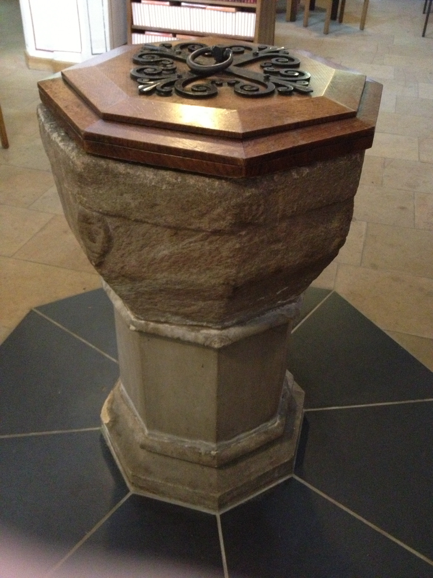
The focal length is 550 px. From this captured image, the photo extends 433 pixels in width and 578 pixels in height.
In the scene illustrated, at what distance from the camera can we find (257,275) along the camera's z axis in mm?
1131

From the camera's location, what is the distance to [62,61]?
4559 millimetres

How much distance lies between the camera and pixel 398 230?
285cm

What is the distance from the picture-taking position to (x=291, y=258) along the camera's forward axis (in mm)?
1150

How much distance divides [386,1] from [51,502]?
27.4 ft

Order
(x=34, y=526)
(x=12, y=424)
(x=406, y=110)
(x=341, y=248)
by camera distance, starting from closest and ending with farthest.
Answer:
(x=34, y=526), (x=12, y=424), (x=341, y=248), (x=406, y=110)

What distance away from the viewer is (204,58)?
55.2 inches

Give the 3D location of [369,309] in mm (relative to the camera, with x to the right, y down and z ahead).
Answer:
(652, 88, 2318)

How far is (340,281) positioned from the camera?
8.13 ft

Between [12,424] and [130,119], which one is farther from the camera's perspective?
[12,424]

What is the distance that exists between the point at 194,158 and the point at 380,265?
1.85 m

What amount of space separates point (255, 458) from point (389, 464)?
0.43 metres

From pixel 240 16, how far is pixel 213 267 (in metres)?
3.47

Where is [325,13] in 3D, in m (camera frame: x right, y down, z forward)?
(1.41, -3.56, 7.07)

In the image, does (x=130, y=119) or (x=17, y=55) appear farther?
(x=17, y=55)

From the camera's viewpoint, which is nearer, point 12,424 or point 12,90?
point 12,424

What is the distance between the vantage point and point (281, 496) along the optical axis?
1.57 meters

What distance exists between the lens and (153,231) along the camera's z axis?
1.06 meters

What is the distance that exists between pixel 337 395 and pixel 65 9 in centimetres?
396

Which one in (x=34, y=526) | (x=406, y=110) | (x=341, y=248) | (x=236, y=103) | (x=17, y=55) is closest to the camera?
(x=236, y=103)

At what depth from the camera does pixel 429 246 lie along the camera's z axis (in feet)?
8.93

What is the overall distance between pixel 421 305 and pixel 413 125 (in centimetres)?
218

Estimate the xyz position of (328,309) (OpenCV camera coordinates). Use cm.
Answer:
(47, 9, 229)
